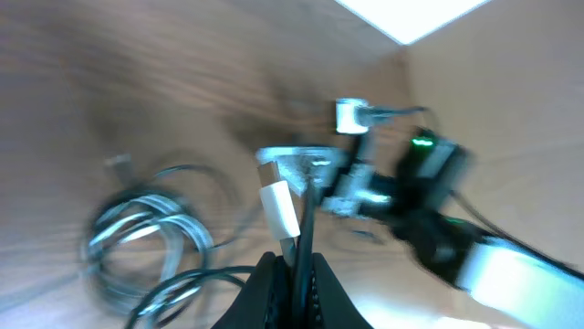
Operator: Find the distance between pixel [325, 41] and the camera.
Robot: 65.0 centimeters
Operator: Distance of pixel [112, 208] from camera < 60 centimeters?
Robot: Yes
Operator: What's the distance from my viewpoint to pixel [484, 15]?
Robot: 78.6 centimeters
